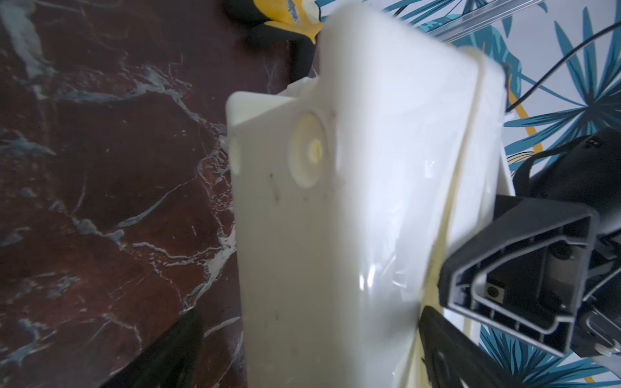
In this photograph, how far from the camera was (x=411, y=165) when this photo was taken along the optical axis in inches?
2.58

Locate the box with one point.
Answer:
(319, 235)

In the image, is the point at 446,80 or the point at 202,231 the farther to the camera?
the point at 202,231

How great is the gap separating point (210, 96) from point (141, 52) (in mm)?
53

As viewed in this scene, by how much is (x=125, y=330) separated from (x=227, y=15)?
269mm

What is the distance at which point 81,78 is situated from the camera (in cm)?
12.7

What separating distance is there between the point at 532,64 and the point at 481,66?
2.255 ft

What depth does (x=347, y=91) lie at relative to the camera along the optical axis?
5.2 centimetres

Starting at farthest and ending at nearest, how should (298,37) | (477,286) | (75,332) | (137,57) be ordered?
(298,37) > (137,57) > (75,332) > (477,286)

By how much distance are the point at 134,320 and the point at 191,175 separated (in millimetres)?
97

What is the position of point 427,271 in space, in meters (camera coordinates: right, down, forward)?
(0.044, 0.027, 0.081)

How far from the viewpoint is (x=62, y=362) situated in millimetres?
109

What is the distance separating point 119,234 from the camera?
0.133 meters

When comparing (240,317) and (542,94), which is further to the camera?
(542,94)

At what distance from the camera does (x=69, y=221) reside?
4.57 inches

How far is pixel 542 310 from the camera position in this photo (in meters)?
0.098

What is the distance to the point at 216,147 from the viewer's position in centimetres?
19.8

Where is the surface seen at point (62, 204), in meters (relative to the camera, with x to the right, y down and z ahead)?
(-0.131, 0.005, 0.115)
